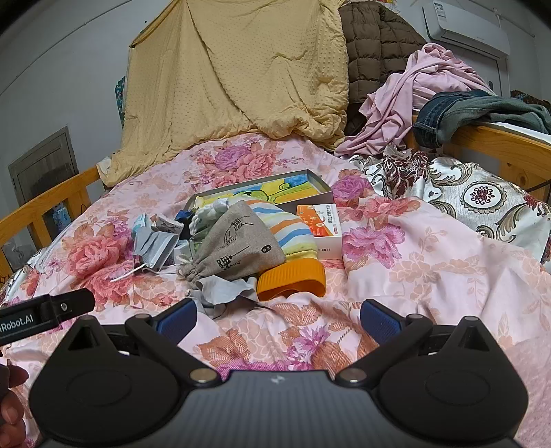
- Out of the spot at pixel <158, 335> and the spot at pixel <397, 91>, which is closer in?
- The spot at pixel <158, 335>.
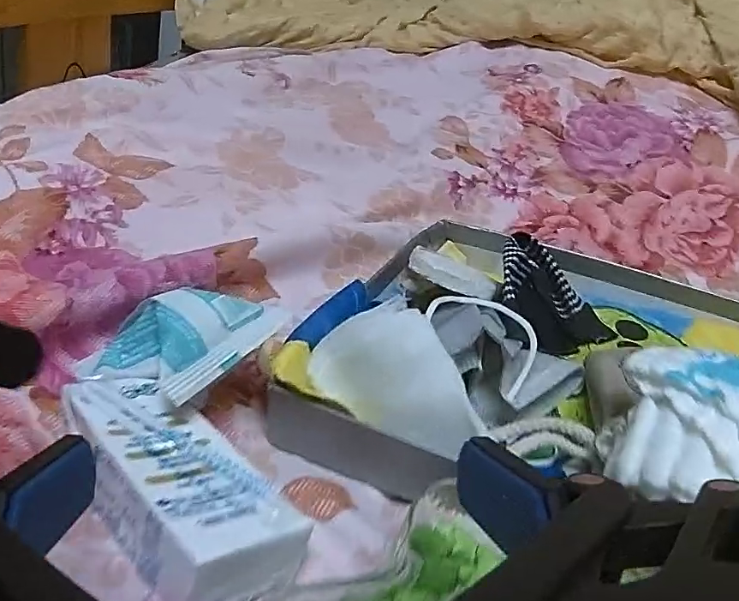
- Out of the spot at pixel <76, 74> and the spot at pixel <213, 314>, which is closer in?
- The spot at pixel <213, 314>.
